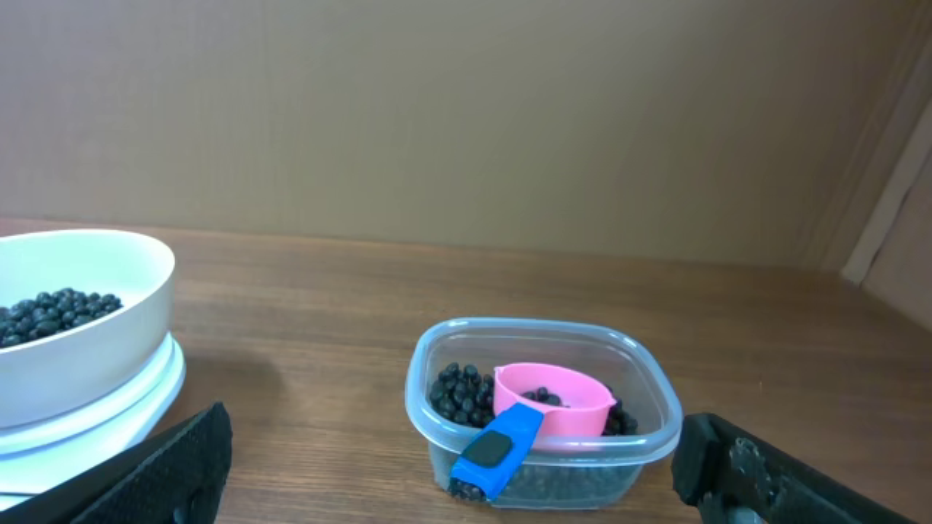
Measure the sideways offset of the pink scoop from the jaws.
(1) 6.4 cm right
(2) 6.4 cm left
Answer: 1
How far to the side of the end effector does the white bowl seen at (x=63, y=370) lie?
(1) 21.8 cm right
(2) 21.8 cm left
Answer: 2
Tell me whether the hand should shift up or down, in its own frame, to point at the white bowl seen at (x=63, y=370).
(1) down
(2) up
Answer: 1
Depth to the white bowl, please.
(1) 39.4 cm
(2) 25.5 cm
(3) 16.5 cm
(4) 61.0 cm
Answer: 2
